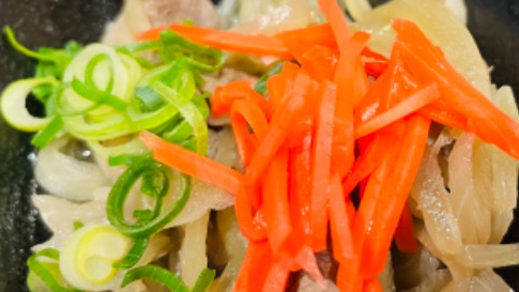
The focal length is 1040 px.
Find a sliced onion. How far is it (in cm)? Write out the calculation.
Location: (433, 31)
Endpoints: (377, 6), (488, 70)
Size in the image = sqrt((488 - 377)**2 + (70 - 6)**2) = 128 px
Physical size ~ 2.6 cm
Distance = focal length * physical size / size in the image = 1040 * 2.6 / 128 = 21.1 cm
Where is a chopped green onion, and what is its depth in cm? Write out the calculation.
Location: (149, 188)
Endpoints: (119, 230), (167, 170)
Size in the image = sqrt((167 - 119)**2 + (230 - 170)**2) = 77 px
Physical size ~ 1.4 cm
Distance = focal length * physical size / size in the image = 1040 * 1.4 / 77 = 18.9 cm
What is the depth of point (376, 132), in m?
0.185
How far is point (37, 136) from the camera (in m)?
0.213
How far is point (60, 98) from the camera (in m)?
0.213
